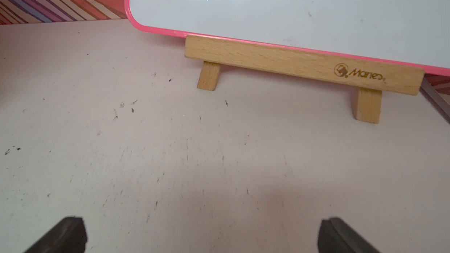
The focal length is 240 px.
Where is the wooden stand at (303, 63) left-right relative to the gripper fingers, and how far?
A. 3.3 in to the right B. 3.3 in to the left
A. 3.3 in to the right
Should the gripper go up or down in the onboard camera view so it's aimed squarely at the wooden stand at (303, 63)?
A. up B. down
A. up
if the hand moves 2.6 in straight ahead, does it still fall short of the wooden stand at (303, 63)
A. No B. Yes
B. Yes
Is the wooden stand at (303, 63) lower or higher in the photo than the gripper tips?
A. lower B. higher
B. higher
